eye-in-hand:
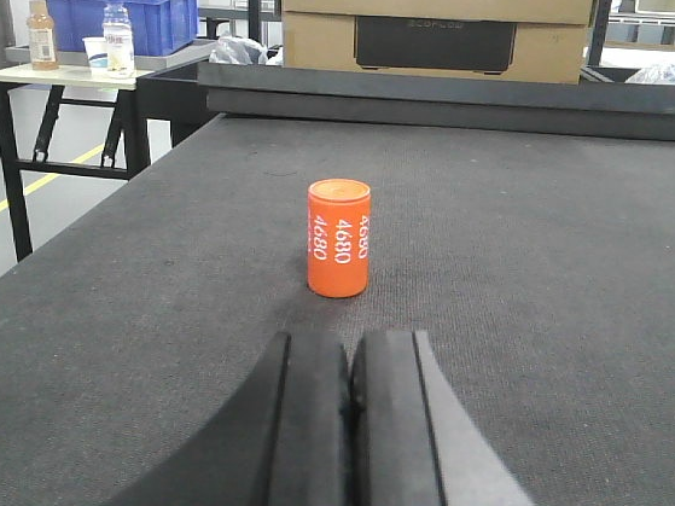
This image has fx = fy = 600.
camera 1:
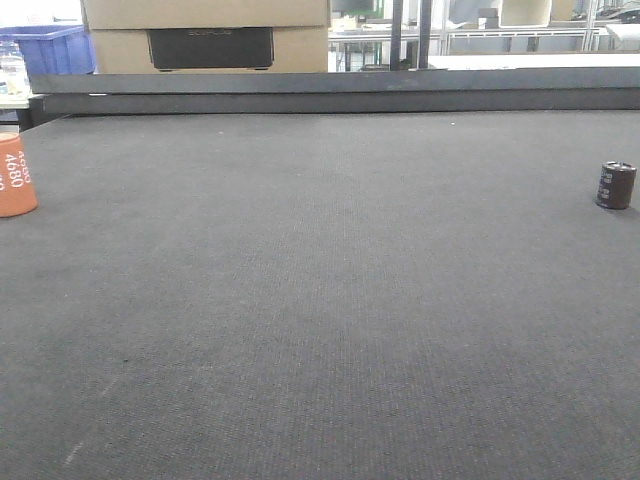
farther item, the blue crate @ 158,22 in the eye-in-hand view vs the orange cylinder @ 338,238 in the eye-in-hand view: The blue crate
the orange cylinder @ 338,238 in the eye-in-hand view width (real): 0.04m
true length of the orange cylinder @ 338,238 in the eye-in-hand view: 0.09m
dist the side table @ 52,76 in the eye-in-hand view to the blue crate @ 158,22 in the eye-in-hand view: 0.29m
